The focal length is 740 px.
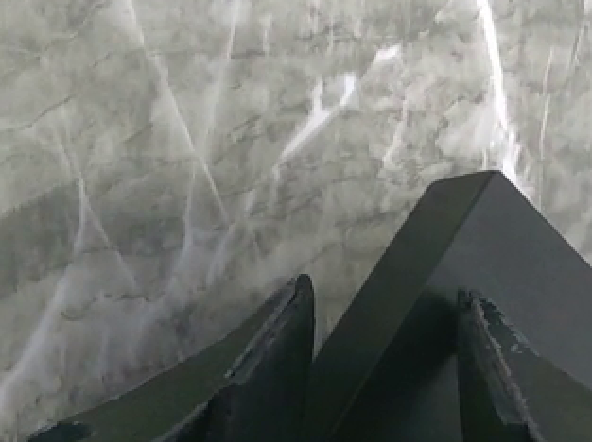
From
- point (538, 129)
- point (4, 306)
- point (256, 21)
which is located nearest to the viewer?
point (4, 306)

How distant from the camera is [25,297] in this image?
0.142m

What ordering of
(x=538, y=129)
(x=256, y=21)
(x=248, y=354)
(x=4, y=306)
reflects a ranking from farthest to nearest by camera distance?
(x=538, y=129) > (x=256, y=21) > (x=4, y=306) > (x=248, y=354)

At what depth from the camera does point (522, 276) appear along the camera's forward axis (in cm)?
16.0

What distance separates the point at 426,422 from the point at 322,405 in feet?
0.069

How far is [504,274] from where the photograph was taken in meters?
0.159

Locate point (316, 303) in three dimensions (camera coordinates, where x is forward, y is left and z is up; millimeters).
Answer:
(165, -5, -18)

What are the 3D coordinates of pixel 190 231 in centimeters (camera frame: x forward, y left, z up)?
(15.5, 2.1, -0.2)

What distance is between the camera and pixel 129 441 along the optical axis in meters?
0.077

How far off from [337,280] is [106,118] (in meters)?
0.059

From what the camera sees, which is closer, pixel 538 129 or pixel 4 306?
pixel 4 306

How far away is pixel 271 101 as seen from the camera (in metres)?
0.164

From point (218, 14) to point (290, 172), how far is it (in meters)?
0.037

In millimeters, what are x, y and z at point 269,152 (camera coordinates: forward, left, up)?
(163, 5, 15)

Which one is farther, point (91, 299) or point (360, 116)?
point (360, 116)

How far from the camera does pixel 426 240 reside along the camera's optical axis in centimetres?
16.3

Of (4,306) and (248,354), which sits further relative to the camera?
(4,306)

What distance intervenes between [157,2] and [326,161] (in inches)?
1.90

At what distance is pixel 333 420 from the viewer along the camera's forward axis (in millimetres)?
141

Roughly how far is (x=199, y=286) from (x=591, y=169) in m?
0.117

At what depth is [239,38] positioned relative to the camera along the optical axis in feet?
0.532

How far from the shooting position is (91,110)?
0.149 meters

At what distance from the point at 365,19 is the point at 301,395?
9.1 centimetres
